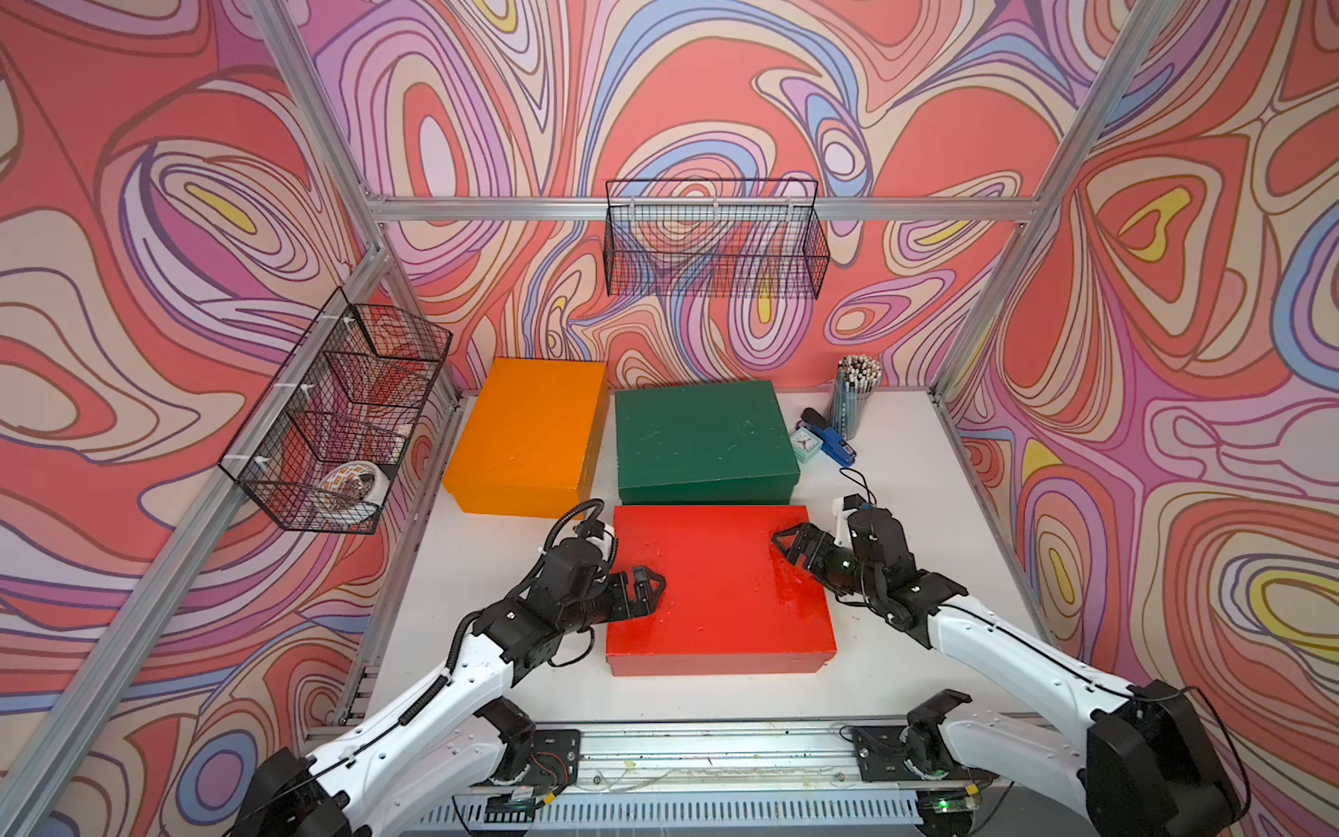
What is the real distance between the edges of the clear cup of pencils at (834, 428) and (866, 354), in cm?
16.9
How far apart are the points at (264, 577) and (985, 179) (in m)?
1.301
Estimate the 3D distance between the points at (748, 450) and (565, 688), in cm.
51.7
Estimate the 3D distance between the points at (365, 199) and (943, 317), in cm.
115.5
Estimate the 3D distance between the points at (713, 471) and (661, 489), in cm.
10.2
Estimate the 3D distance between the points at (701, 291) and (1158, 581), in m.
0.881
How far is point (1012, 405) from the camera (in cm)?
100.5
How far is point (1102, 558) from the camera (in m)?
0.788
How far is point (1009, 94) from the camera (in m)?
0.796
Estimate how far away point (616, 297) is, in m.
1.085
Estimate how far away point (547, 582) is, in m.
0.615
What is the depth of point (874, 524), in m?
0.655
